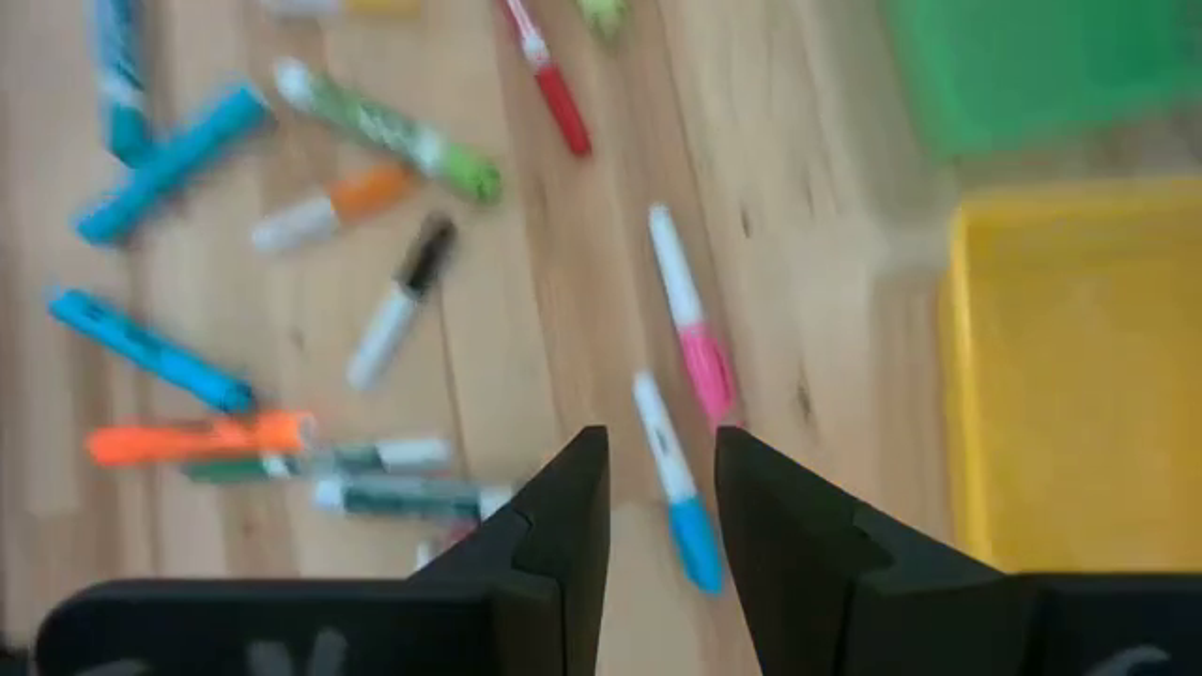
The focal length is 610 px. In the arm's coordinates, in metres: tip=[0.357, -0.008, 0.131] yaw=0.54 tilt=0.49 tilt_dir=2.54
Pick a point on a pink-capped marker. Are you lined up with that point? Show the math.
Pink-capped marker: at (684, 308)
Spot straight below the gripper: (704, 418)
Error right in the image ≈ -0.007 m
Error up in the image ≈ 0.044 m
Image right, in the arm's axes = (cos(yaw), sin(yaw)) = (cos(0.54), sin(0.54)) = (0.858, 0.514)
Image up, in the arm's axes = (-sin(yaw), cos(yaw)) = (-0.514, 0.858)
Move = error right × image right + error up × image up = -0.007 × (0.858, 0.514) + 0.044 × (-0.514, 0.858) = (-0.029, 0.034) m
Goal = tip + move = (0.357, -0.008) + (-0.029, 0.034) = (0.328, 0.026) m
Distance to move = √((-0.029)² + 0.034²) = 0.045 m
Lined up (within 0.02 m)? 0.045 ≥ 0.02, so no
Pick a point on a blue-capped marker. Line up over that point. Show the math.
Blue-capped marker: at (671, 483)
Spot straight below the gripper: (704, 418)
Error right in the image ≈ -0.012 m
Error up in the image ≈ -0.026 m
Image right, in the arm's axes = (cos(yaw), sin(yaw)) = (cos(0.54), sin(0.54)) = (0.858, 0.514)
Image up, in the arm's axes = (-sin(yaw), cos(yaw)) = (-0.514, 0.858)
Move = error right × image right + error up × image up = -0.012 × (0.858, 0.514) + (-0.026) × (-0.514, 0.858) = (0.003, -0.028) m
Goal = tip + move = (0.357, -0.008) + (0.003, -0.028) = (0.360, -0.036) m
Distance to move = √(0.003² + (-0.028)²) = 0.028 m
Lined up already (within 0.02 m)? 0.028 ≥ 0.02, so no
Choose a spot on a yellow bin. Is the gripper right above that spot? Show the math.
Yellow bin: at (1071, 357)
Spot straight below the gripper: (704, 418)
Error right in the image ≈ 0.133 m
Error up in the image ≈ 0.023 m
Image right, in the arm's axes = (cos(yaw), sin(yaw)) = (cos(0.54), sin(0.54)) = (0.858, 0.514)
Image up, in the arm's axes = (-sin(yaw), cos(yaw)) = (-0.514, 0.858)
Move = error right × image right + error up × image up = 0.133 × (0.858, 0.514) + 0.023 × (-0.514, 0.858) = (0.102, 0.088) m
Goal = tip + move = (0.357, -0.008) + (0.102, 0.088) = (0.459, 0.080) m
Distance to move = √(0.102² + 0.088²) = 0.135 m
Lined up (within 0.02 m)? 0.135 ≥ 0.02, so no
